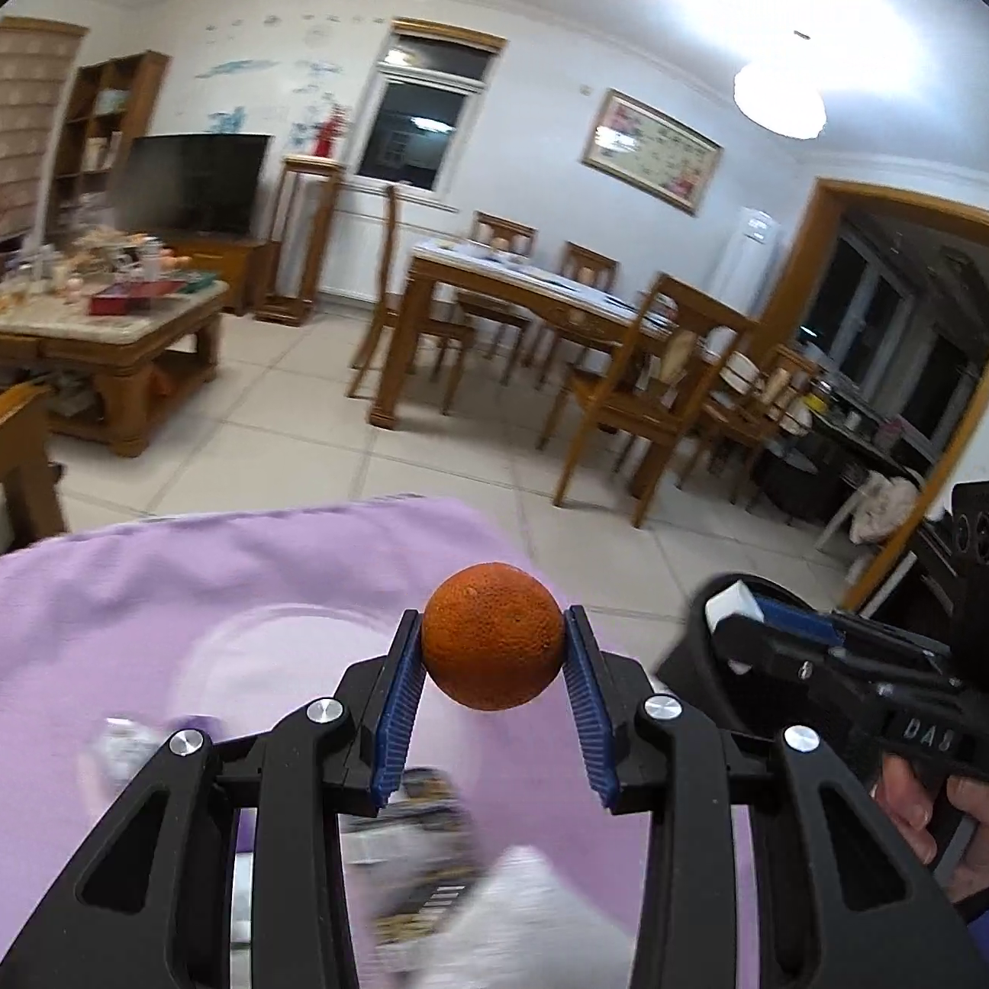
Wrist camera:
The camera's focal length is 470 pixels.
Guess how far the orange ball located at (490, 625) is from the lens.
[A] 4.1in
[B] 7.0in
[A] 4.1in
